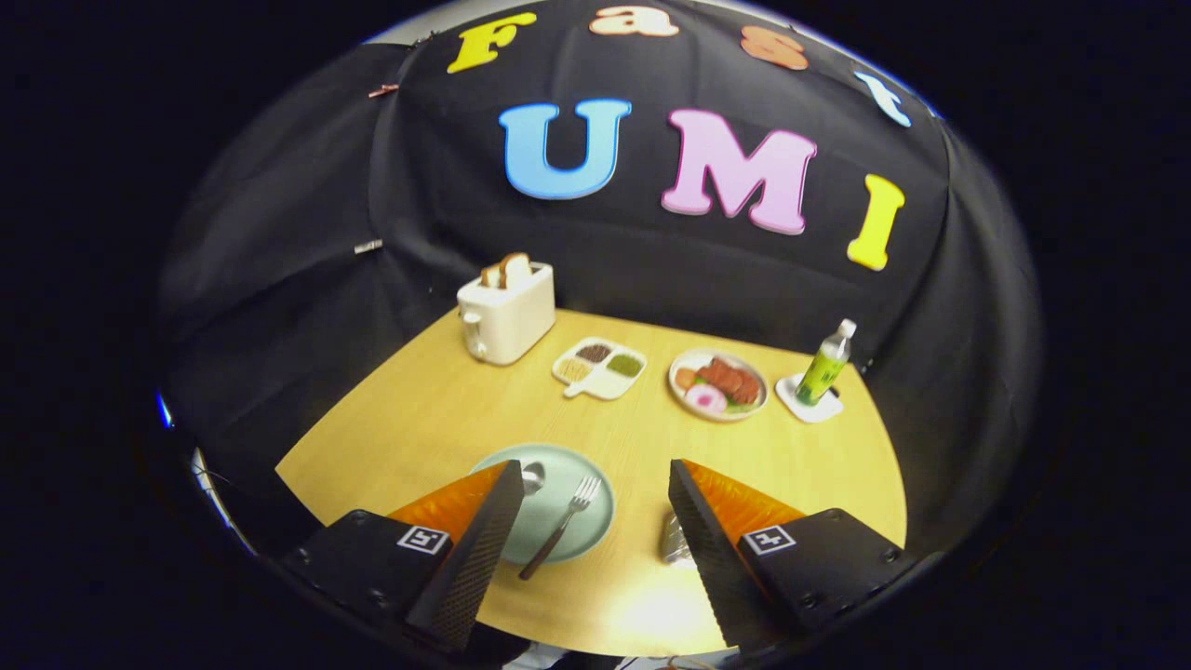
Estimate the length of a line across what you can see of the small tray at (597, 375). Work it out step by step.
Actual size ≈ 18.0 cm
Edge pixels: (552, 366), (643, 370)
Size in the image = √((643 − 552)² + (370 − 366)²) = 91 px
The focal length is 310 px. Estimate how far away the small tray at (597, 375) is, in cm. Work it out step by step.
Distance = focal length × actual size ÷ size in the image = 310 × 18.0 ÷ 91 = 61.3 cm
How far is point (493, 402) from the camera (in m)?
0.515
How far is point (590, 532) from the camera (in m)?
0.307
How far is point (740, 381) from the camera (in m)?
0.531
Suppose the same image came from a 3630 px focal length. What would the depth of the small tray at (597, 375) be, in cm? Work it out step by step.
Distance = focal length × actual size ÷ size in the image = 3630 × 18.0 ÷ 91 = 718.0 cm
